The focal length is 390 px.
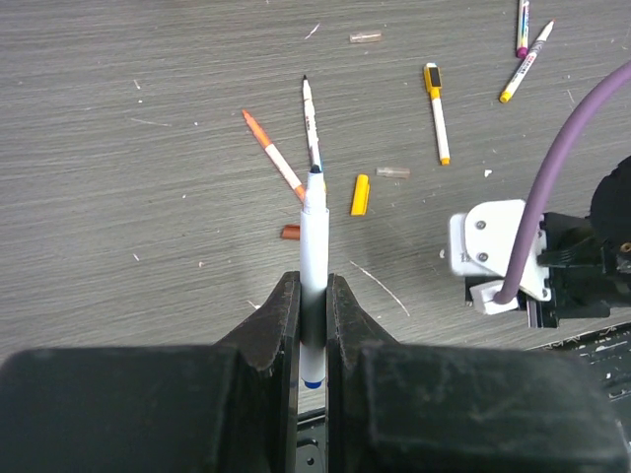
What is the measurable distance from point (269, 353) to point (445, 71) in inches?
17.16

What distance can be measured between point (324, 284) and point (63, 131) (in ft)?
1.12

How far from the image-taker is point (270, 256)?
0.36m

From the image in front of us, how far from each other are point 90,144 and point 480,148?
0.39 meters

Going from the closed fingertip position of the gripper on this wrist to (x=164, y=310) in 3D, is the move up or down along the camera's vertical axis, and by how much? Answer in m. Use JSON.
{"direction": "down", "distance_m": 0.048}

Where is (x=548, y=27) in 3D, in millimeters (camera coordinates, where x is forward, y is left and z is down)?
(452, -276, -250)

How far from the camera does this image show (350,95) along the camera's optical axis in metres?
0.40

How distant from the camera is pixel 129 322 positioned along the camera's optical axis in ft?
1.10

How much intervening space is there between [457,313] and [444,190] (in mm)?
128

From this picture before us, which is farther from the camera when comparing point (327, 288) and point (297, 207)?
point (297, 207)

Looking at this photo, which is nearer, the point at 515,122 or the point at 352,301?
the point at 352,301

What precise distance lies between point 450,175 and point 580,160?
16.7cm

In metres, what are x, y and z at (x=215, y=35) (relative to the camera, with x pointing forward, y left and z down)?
(0.387, 0.101, -0.204)

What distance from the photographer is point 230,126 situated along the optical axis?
37.6 centimetres

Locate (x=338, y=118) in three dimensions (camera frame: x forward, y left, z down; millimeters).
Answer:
(396, -24, -123)

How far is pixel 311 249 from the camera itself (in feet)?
0.40

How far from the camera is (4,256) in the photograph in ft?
1.07

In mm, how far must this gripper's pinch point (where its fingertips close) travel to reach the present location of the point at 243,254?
221

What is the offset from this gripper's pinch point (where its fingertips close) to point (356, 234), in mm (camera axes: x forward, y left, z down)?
(233, -42, -21)

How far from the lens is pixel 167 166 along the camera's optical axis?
361mm

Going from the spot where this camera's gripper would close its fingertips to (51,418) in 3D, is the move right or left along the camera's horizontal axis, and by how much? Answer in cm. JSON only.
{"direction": "left", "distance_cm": 1.9}

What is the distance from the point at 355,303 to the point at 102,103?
35.7cm

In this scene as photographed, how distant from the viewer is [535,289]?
9.86 inches

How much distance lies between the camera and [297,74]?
0.40 meters

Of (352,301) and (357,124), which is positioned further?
(357,124)

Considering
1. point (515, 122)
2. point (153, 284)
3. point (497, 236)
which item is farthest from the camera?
point (515, 122)

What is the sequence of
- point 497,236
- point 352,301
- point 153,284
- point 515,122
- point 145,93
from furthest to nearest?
point 515,122 → point 145,93 → point 153,284 → point 497,236 → point 352,301
